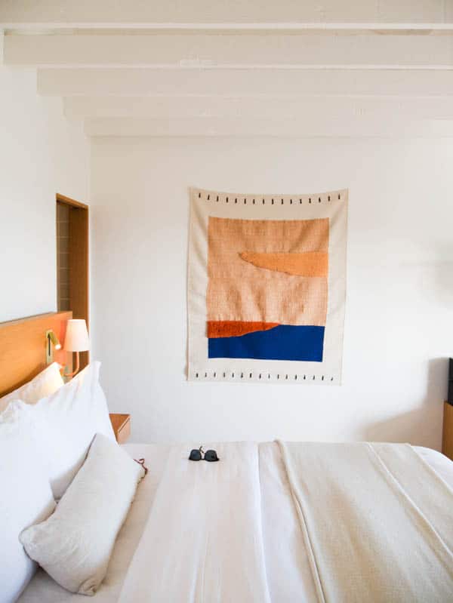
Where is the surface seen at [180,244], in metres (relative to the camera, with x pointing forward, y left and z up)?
(3.26, 0.36, 0.44)

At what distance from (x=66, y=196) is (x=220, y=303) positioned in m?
1.31

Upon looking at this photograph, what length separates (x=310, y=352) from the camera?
324cm

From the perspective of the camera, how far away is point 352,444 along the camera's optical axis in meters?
2.27

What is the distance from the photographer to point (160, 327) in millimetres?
3311

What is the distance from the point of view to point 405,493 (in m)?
1.74

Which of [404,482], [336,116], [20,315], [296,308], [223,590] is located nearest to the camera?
[223,590]

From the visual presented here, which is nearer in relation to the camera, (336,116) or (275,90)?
(275,90)

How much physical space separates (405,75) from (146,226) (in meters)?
1.97

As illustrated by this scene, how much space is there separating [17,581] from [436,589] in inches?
47.0

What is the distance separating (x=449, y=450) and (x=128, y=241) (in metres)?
2.85

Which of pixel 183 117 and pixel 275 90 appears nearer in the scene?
pixel 275 90

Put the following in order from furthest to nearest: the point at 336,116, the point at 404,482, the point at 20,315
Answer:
1. the point at 336,116
2. the point at 20,315
3. the point at 404,482

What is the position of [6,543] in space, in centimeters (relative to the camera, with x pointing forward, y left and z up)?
(114, 59, -65)

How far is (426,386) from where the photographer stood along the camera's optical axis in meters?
3.24

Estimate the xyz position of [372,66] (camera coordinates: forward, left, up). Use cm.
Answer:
(189, -65, 105)

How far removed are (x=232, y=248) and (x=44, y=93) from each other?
1562mm

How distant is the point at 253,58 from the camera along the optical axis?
1.88 metres

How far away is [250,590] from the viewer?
1189mm

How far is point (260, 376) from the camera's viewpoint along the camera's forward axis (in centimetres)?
327

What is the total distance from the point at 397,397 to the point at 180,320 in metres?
1.76

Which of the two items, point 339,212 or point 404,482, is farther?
point 339,212

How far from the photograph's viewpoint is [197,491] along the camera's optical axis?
1707mm
